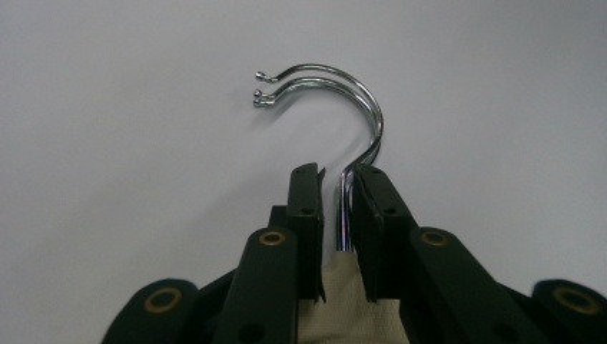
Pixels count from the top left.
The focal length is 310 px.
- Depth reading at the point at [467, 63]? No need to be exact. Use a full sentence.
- The point at [467, 63] has a depth from the camera of 6 inches.
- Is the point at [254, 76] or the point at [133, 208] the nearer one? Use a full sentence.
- Between the point at [254, 76] and the point at [133, 208], the one closer to the camera is the point at [133, 208].
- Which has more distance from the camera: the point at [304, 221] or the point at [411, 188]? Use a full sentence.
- Of the point at [411, 188] and the point at [304, 221], the camera is farther from the point at [411, 188].
